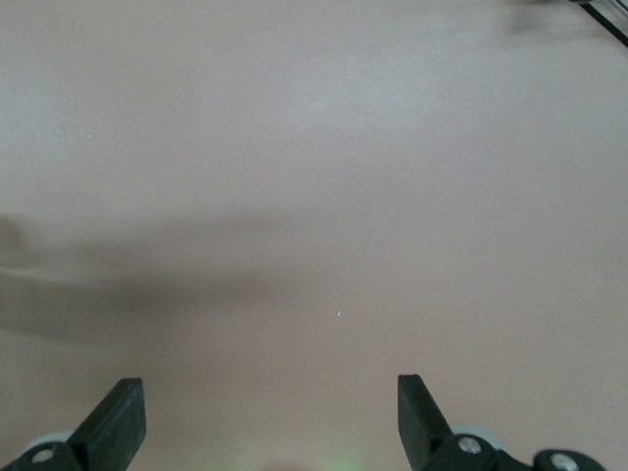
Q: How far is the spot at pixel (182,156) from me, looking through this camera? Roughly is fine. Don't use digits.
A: Fifty-nine centimetres
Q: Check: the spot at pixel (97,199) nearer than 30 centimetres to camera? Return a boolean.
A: False
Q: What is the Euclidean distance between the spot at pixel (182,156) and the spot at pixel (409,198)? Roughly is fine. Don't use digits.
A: Thirty-three centimetres
